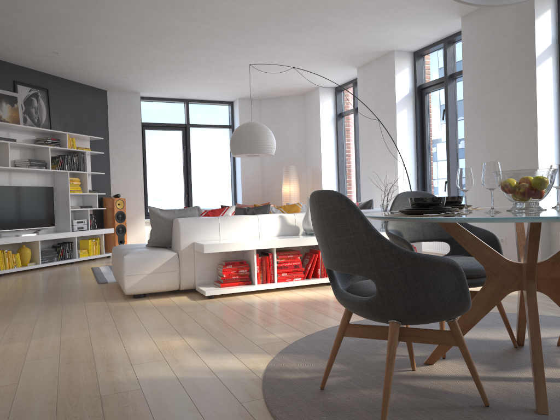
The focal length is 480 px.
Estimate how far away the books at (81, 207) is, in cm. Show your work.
Edge pixels: (70, 207), (92, 206)
Actual size: about 36.7 cm
Size in the image = sqrt((92 - 70)^2 + (207 - 206)^2) = 22 px
Depth = focal length * actual size / size in the image = 480 * 36.7 / 22 = 800.7 cm
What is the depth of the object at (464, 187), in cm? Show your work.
Edge pixels: (465, 167), (465, 212)
Actual size: about 23.3 cm
Size in the image = 212 - 167 = 45 px
Depth = focal length * actual size / size in the image = 480 * 23.3 / 45 = 248.5 cm
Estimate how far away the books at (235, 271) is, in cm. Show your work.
Edge pixels: (217, 271), (249, 272)
Actual size: about 31.0 cm
Size in the image = sqrt((249 - 217)^2 + (272 - 271)^2) = 32 px
Depth = focal length * actual size / size in the image = 480 * 31.0 / 32 = 465.0 cm
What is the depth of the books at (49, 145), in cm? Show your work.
Edge pixels: (38, 143), (60, 145)
Actual size: about 33.1 cm
Size in the image = sqrt((60 - 38)^2 + (145 - 143)^2) = 22 px
Depth = focal length * actual size / size in the image = 480 * 33.1 / 22 = 722.2 cm
